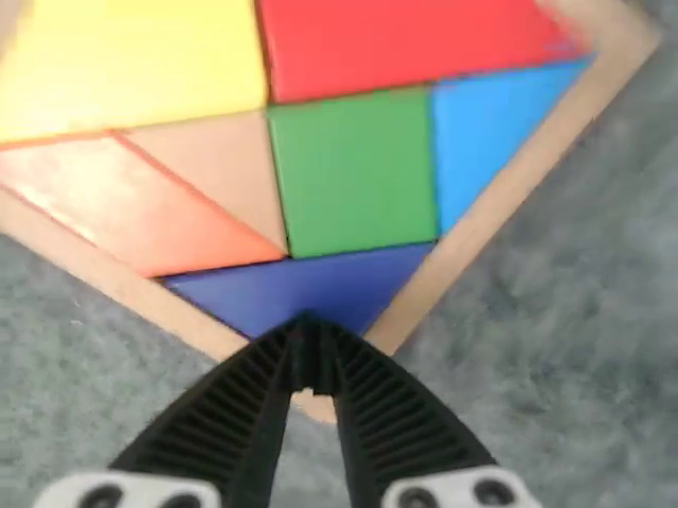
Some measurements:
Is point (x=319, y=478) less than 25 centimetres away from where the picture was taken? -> Yes.
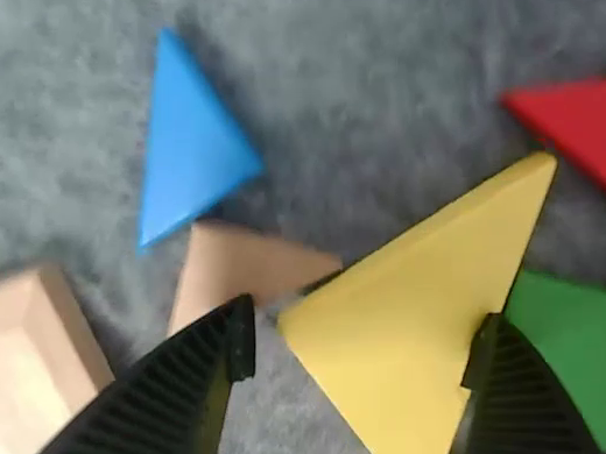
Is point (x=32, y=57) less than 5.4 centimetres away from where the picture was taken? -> No.
